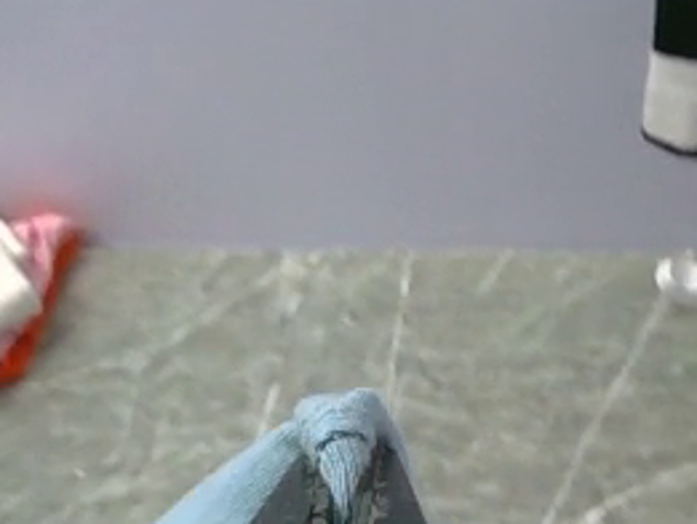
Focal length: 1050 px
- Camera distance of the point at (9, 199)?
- 108.6 centimeters.
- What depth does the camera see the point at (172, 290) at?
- 98.7 centimeters.
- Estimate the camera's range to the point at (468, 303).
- 86.8 centimeters.
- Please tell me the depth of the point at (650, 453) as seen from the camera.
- 70.8 centimeters.
